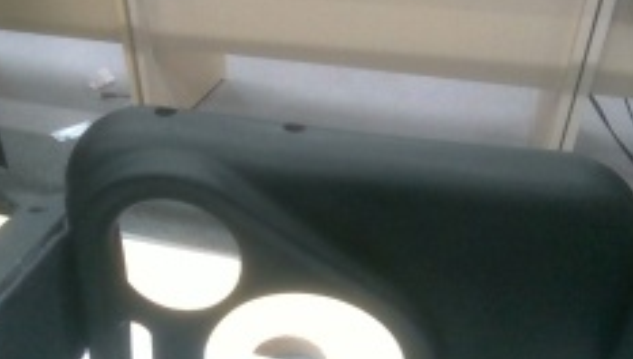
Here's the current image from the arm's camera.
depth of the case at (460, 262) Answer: ~79mm
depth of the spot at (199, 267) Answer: ~430mm
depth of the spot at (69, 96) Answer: ~2172mm
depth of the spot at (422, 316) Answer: ~81mm
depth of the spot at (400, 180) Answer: ~75mm
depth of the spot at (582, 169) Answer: ~78mm
